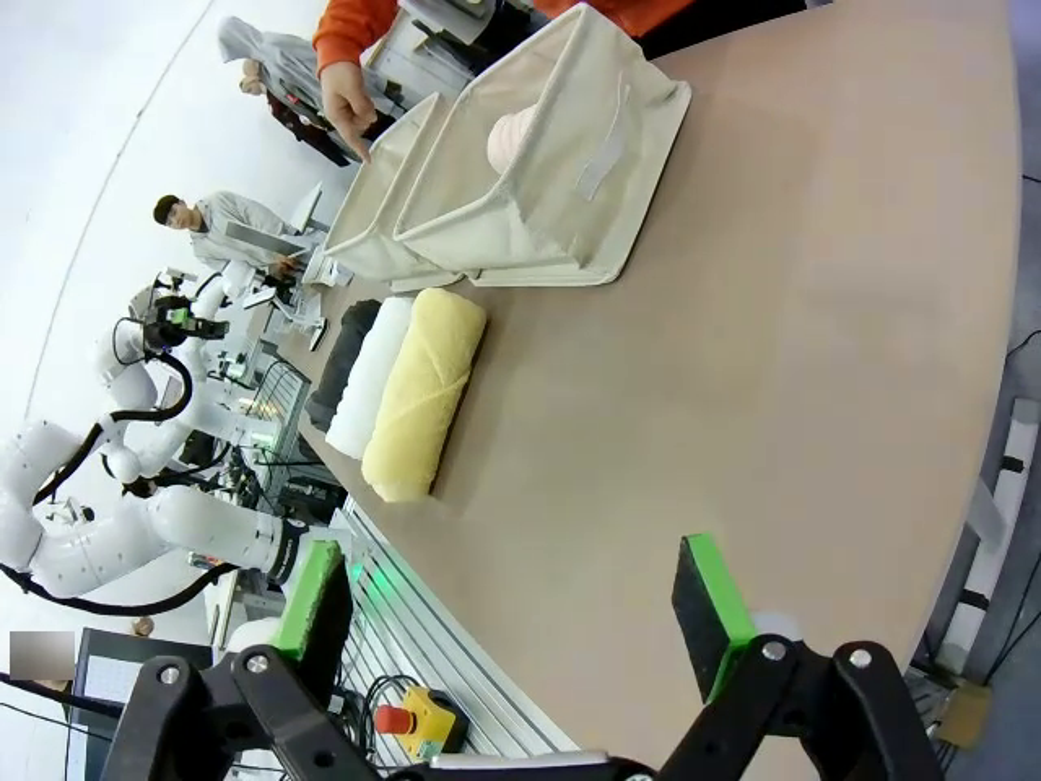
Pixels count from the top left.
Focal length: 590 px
The width across the yellow towel at [431, 370] works out to 76 millimetres.
Based on the photo, the length of the yellow towel at [431, 370] is estimated at 223 millimetres.
